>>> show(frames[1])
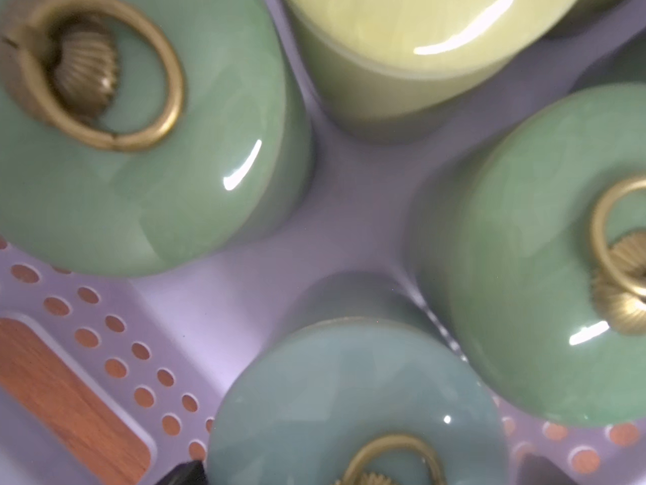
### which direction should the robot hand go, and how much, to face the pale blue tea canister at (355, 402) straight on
2 mm left; 25 mm up.

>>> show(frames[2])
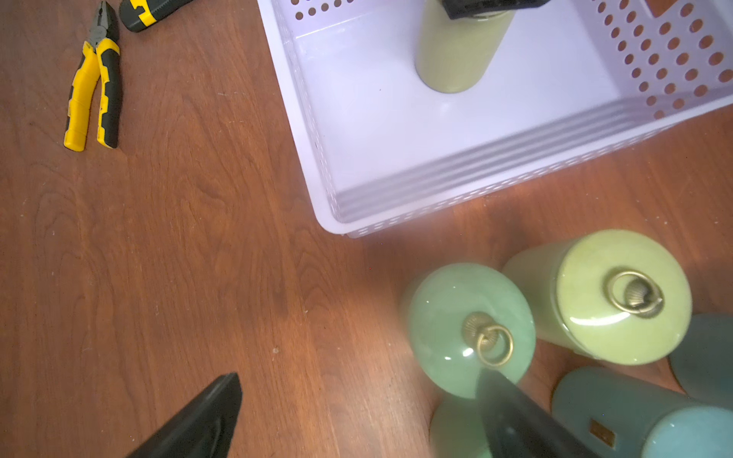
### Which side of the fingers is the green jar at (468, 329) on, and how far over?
64 mm right.

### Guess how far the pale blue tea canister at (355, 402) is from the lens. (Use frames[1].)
83 mm.

